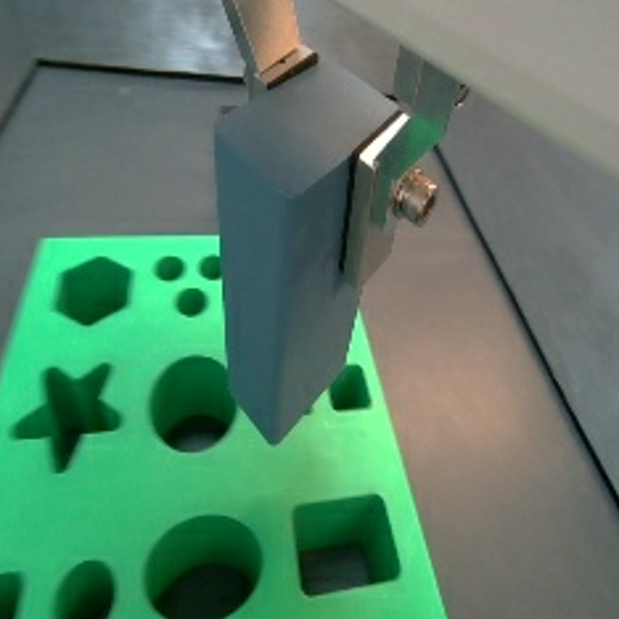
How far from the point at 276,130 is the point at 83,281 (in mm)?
249

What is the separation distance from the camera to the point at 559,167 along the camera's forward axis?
0.43m

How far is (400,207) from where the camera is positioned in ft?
0.37

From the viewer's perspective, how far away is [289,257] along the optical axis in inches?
4.33

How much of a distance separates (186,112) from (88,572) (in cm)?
45.1

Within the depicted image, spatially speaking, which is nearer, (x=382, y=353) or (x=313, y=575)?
(x=313, y=575)

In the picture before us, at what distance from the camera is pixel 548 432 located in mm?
337

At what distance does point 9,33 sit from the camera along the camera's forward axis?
519mm

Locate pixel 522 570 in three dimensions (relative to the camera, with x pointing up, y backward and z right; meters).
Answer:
(-0.127, -0.272, 0.138)

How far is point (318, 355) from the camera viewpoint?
15.4 centimetres

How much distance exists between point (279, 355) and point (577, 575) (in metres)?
0.26

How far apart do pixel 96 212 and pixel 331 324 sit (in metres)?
0.34

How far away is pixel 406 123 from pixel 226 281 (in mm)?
66

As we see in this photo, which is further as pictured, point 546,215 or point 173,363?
point 546,215

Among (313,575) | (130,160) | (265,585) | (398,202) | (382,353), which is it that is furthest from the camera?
(130,160)

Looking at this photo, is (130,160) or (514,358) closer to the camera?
(514,358)

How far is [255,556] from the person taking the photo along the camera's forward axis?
0.22 metres

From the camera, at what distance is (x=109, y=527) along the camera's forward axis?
0.653ft

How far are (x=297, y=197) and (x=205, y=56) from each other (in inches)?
22.37

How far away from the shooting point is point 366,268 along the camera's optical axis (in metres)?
0.13

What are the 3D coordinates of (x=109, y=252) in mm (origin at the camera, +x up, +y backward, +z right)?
(32, -302, -148)

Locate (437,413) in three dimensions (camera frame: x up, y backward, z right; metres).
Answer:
(-0.062, -0.330, 0.101)

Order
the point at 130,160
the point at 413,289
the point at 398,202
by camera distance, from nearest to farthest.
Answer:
the point at 398,202, the point at 413,289, the point at 130,160
